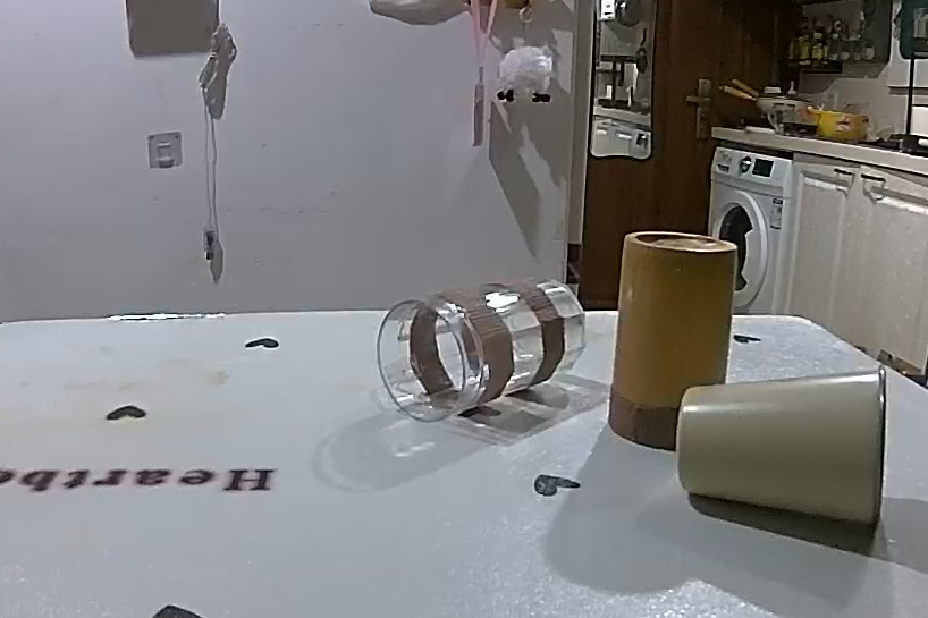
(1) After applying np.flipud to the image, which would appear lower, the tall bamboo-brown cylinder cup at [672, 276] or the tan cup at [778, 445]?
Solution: the tall bamboo-brown cylinder cup
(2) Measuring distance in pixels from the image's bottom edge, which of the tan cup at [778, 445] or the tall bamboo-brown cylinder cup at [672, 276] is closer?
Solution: the tan cup
